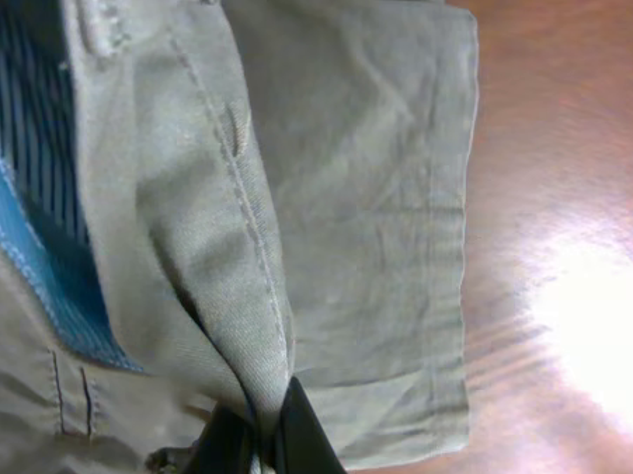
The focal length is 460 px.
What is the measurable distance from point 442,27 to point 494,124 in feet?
0.193

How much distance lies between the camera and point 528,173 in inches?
10.43

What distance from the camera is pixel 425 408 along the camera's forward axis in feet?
0.886

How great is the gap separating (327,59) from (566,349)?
0.717 feet

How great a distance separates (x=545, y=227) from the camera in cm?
27.2

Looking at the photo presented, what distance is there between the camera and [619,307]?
11.29 inches

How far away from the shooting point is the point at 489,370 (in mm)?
279

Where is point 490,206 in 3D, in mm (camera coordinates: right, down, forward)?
(96, -17, 264)

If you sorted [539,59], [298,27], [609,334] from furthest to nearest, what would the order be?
1. [609,334]
2. [539,59]
3. [298,27]

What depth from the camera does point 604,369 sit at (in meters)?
0.291

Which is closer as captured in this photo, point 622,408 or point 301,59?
point 301,59

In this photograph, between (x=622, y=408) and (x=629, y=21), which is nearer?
(x=629, y=21)

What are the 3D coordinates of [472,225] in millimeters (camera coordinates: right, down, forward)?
(86, -7, 264)

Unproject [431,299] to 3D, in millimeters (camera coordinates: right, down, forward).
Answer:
(63, 35, 263)

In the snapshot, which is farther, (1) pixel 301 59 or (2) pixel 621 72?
(2) pixel 621 72

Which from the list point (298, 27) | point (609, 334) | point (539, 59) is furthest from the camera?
point (609, 334)

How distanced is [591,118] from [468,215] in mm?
86

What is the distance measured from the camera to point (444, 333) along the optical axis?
0.879ft

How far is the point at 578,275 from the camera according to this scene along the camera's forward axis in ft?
0.916

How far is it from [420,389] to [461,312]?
5.0cm

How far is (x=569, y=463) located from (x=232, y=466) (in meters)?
0.307

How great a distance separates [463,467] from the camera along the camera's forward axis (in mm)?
287

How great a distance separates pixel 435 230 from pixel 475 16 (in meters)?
0.114
